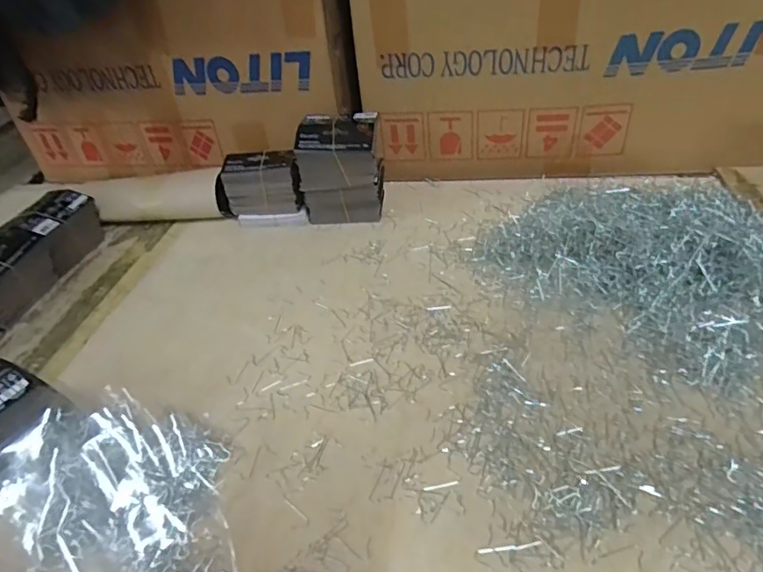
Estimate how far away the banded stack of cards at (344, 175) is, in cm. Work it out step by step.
Endpoints: (338, 116), (338, 223)
Physical size ≈ 14.5 cm
Apparent size = 223 - 116 = 107 px
Focal length ≈ 520 px
Depth = focal length * physical size / apparent size = 520 * 14.5 / 107 = 70.5 cm
